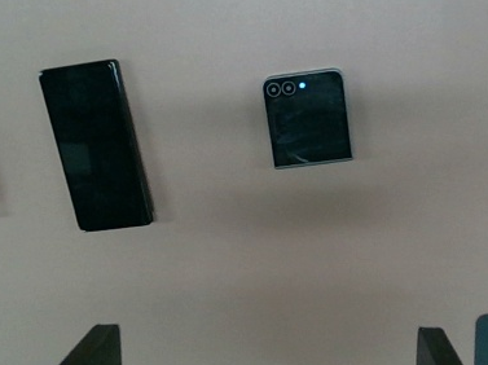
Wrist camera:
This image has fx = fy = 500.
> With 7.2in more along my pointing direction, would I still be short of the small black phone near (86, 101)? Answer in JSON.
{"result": true}
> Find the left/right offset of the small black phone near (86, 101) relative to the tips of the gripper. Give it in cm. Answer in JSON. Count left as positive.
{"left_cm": 18}
